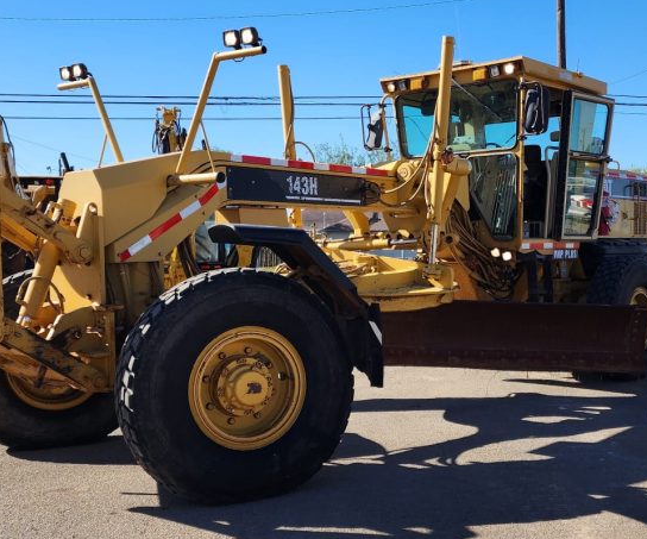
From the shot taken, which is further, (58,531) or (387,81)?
(387,81)

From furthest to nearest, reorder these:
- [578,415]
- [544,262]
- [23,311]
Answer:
[544,262]
[578,415]
[23,311]

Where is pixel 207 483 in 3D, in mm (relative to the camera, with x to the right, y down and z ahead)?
(-606, 1119, 4196)

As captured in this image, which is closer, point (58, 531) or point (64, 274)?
point (58, 531)

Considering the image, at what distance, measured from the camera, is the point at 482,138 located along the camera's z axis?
7.81m

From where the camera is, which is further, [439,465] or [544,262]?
[544,262]

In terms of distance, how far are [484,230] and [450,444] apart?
2733mm

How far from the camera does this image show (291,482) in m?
4.47

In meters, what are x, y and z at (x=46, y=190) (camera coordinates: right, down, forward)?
(-1.95, -0.55, 5.64)

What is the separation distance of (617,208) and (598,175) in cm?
172

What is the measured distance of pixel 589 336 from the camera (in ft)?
24.3

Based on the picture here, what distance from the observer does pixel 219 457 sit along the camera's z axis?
14.0 feet

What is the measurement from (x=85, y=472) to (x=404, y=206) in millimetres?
3262

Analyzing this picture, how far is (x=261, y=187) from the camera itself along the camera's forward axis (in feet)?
18.2

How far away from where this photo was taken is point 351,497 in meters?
4.47

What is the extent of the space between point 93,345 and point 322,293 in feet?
4.78

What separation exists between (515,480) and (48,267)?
121 inches

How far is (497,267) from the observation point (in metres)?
7.98

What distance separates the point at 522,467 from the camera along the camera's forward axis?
5.13 metres

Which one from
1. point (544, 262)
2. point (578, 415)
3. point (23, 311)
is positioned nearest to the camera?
point (23, 311)

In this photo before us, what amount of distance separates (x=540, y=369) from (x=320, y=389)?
340cm

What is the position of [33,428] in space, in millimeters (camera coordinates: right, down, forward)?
(-1982, 1091, 5482)

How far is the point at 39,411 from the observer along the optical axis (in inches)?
217
